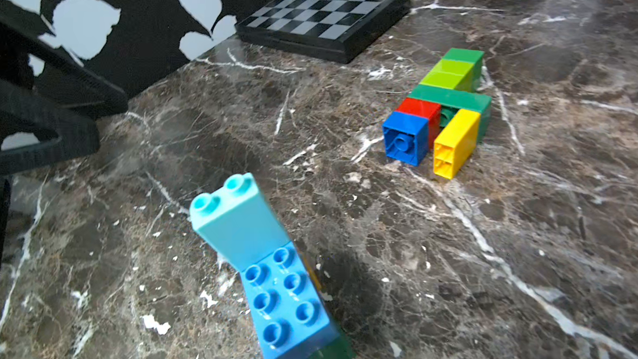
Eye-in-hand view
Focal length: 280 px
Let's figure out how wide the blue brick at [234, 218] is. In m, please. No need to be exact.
The blue brick at [234, 218]: about 0.03 m.
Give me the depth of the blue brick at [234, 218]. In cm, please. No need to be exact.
Estimated at 12 cm.
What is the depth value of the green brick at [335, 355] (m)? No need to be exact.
Maybe 0.15 m.
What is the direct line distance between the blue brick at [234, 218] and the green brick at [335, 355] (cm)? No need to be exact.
That's roughly 9 cm.
